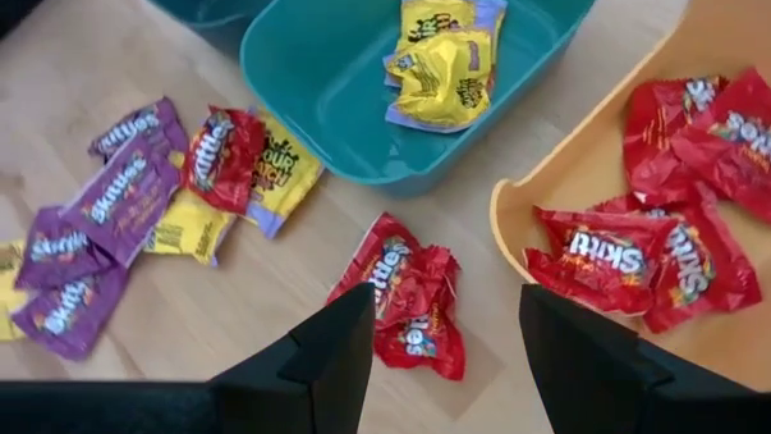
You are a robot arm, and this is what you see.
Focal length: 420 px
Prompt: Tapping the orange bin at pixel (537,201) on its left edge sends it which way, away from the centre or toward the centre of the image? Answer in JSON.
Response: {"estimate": "away from the centre"}

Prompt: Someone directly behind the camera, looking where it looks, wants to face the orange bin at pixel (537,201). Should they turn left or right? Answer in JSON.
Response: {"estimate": "right"}

